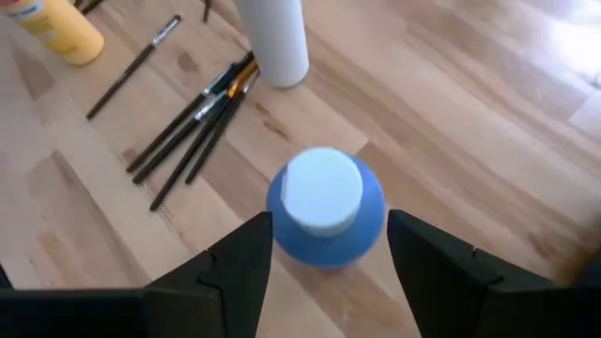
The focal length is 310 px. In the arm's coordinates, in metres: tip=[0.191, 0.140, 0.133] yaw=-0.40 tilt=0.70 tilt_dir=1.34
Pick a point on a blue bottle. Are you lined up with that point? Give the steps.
Blue bottle: pixel (324, 210)
Where the gripper would land if lowered vertically: (336, 220)
Gap right in the image: about -0.003 m
Gap up in the image: about 0.001 m
Image right, in the arm's axes = (cos(yaw), sin(yaw)) = (cos(-0.40), sin(-0.40)) = (0.921, -0.389)
Image up, in the arm's axes = (-sin(yaw), cos(yaw)) = (0.389, 0.921)
Move = gap right * image right + gap up * image up = -0.003 * (0.921, -0.389) + 0.001 * (0.389, 0.921) = (-0.002, 0.002) m
New position = tip + move = (0.191, 0.140) + (-0.002, 0.002) = (0.189, 0.142) m
Distance to move = sqrt((-0.002)^2 + 0.002^2) = 0.003 m
Lined up (within 0.02 m)? 0.003 < 0.02, so yes
